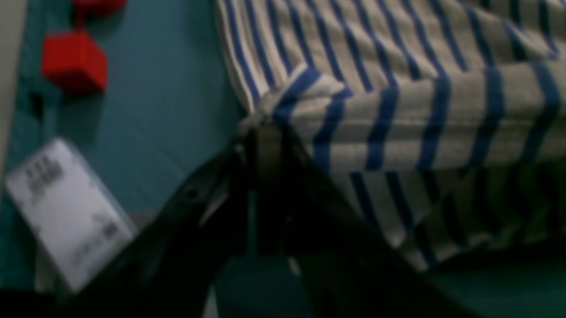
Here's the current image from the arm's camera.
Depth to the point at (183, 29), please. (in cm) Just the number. 25.0
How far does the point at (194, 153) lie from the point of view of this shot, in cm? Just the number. 21.8
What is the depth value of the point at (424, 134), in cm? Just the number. 14.8
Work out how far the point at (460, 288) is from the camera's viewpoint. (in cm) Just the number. 18.3
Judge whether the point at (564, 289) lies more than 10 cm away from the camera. Yes.
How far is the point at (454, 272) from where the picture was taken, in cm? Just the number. 18.4
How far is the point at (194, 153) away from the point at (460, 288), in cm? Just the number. 18.9
